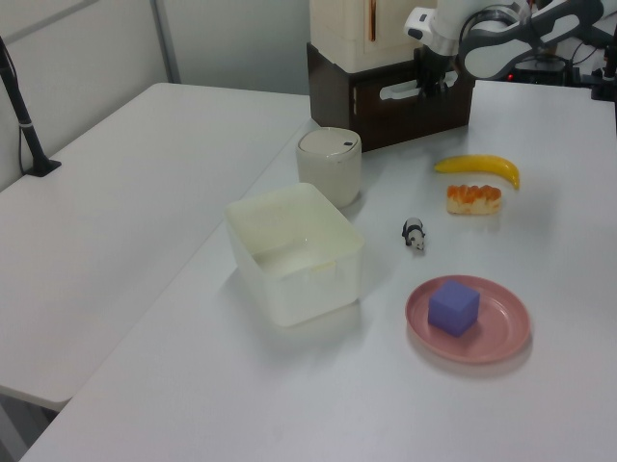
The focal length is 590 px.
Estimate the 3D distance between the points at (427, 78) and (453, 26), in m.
0.177
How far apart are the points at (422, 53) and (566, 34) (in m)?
0.339
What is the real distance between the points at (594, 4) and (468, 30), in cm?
26.9
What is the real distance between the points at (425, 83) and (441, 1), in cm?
22.7
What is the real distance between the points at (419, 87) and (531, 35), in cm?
40.0
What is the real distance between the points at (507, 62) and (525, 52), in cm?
3.6
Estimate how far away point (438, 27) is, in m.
1.167
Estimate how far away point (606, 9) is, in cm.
94.3
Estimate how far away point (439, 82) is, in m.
1.294
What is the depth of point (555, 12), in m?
0.963
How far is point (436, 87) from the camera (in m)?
1.302
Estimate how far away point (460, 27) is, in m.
1.145
